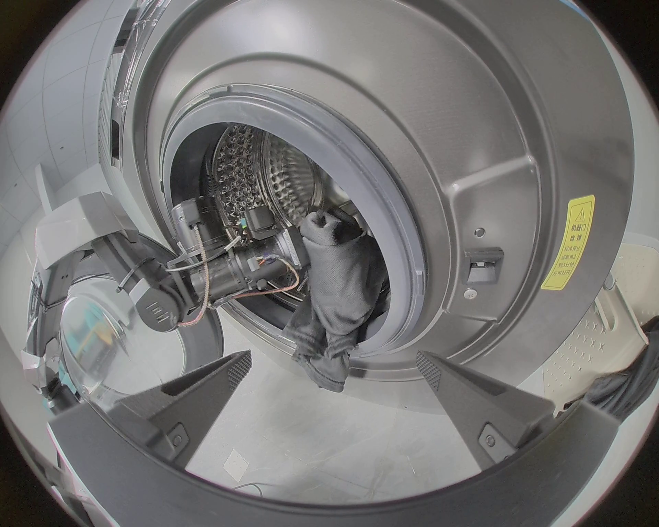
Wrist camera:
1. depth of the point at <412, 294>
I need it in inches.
4.4
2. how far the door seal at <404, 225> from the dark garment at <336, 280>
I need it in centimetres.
9.2
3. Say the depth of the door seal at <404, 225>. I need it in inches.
3.3
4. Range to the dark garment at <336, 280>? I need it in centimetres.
16.3
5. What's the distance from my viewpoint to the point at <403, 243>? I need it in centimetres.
9.1
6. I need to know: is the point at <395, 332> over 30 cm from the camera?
No.
